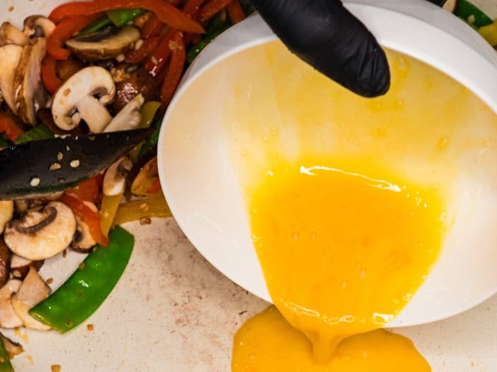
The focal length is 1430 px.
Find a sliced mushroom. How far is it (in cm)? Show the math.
Location: (29, 81)
Endpoints: (25, 122), (34, 37)
Size in pixels = √((34 - 25)² + (122 - 37)²) = 85 px
Real size ≈ 3.3 cm
Depth = focal length · real size / size in pixels = 1430 · 3.3 / 85 = 55.5 cm
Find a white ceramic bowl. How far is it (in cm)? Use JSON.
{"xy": [477, 180], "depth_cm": 51.8}
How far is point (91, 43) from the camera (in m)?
0.56
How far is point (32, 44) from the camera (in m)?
0.56
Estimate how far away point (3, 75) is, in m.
0.55
